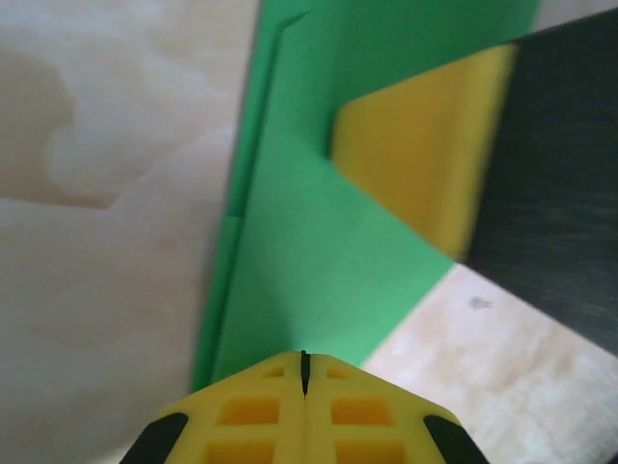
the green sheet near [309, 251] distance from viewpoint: 9.7 cm
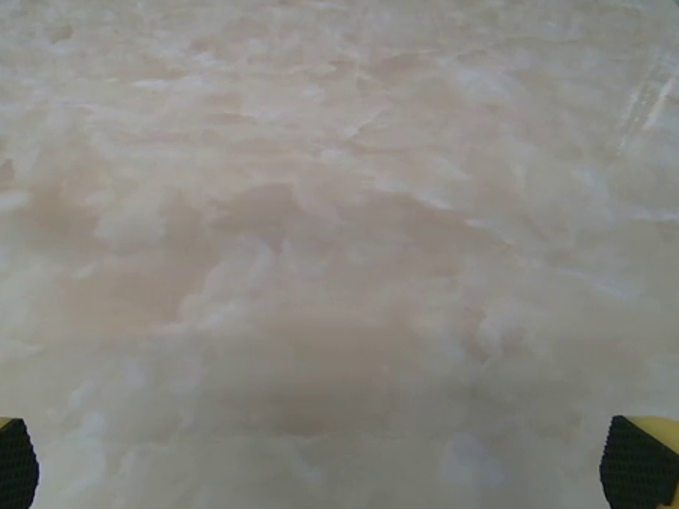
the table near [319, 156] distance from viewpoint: 26.5 cm
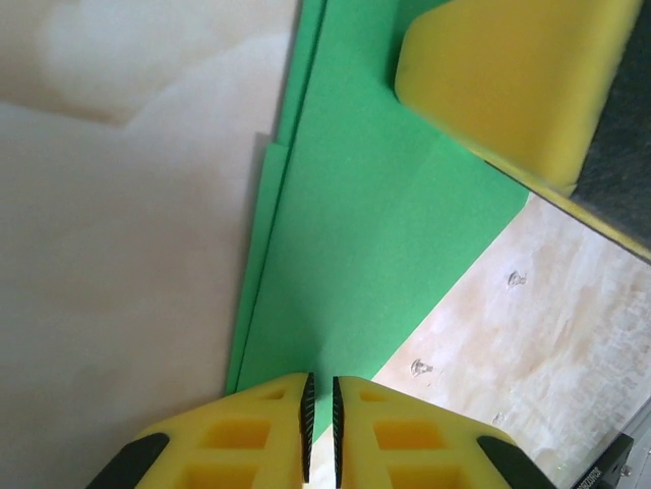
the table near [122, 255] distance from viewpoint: 6.2 cm
